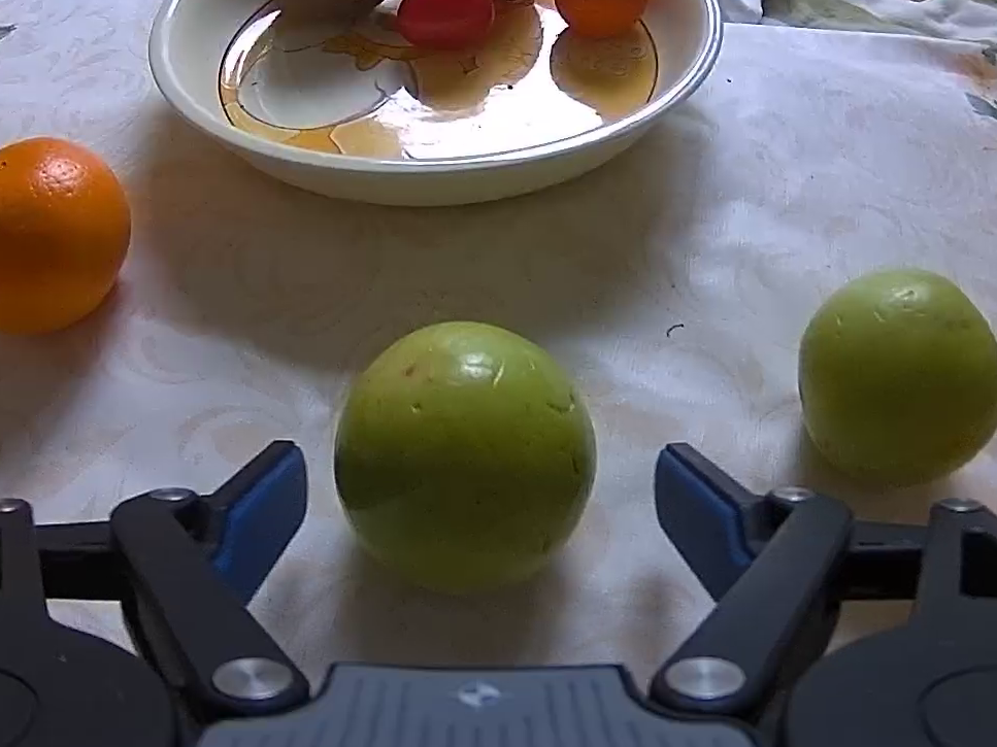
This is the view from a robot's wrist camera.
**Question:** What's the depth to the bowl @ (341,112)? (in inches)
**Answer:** 9.9 inches

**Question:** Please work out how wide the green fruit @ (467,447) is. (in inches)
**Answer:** 1.7 inches

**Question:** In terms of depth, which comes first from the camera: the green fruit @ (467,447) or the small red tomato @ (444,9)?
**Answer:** the green fruit

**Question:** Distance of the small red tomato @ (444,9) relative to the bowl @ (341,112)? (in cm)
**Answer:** 5.2 centimeters

